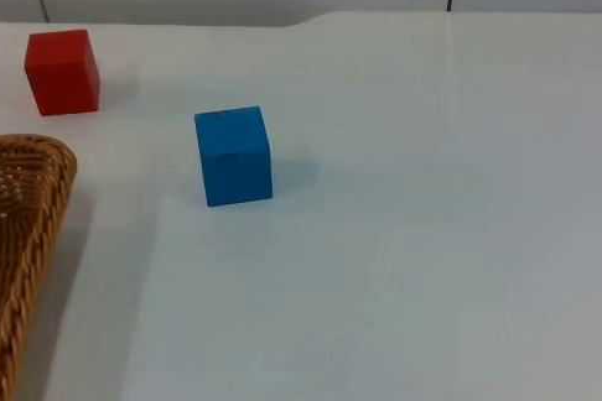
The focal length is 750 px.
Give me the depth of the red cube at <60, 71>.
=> I'd say 24.1 inches.
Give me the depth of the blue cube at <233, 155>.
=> I'd say 20.7 inches.
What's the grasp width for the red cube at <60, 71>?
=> I'd say 2.3 inches.
